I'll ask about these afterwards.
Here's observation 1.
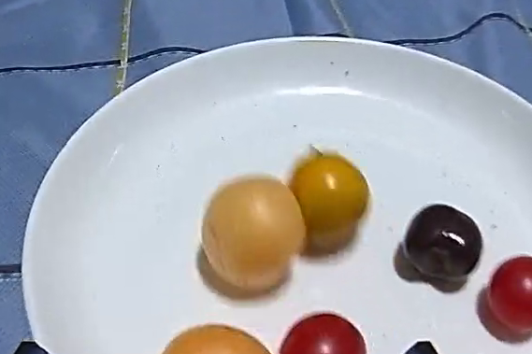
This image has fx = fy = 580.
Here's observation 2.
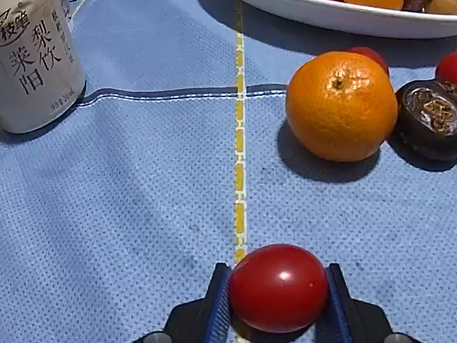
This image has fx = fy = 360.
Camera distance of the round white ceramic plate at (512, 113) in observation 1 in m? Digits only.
0.268
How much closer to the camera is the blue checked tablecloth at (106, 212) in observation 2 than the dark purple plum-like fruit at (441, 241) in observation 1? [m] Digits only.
0.070
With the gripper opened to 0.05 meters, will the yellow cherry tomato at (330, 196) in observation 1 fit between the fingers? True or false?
True
